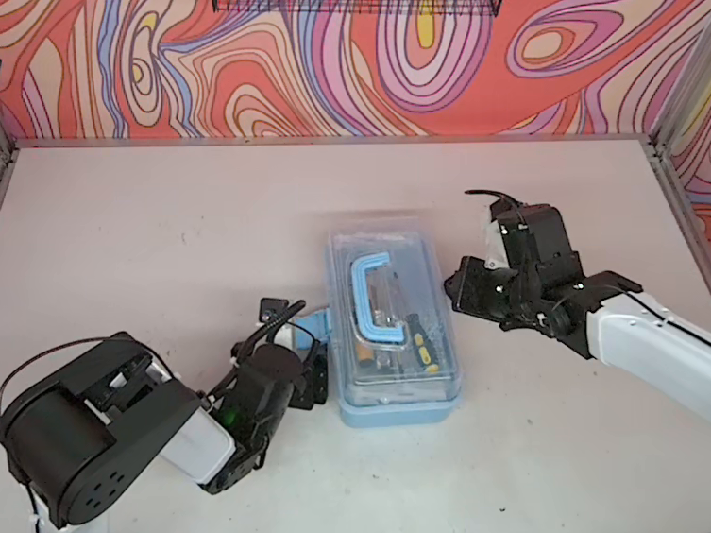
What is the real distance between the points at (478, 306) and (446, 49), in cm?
50.6
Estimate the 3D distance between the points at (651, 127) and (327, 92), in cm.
60.6
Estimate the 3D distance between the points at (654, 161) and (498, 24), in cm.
40.4
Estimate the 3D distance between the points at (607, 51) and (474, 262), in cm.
56.3
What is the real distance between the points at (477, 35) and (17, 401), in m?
0.90
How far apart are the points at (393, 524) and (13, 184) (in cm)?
82.5
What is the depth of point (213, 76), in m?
1.18
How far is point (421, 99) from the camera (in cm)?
122.3
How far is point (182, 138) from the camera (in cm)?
127.2
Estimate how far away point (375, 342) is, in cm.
87.0
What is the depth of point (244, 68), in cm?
116.7
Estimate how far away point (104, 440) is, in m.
0.50
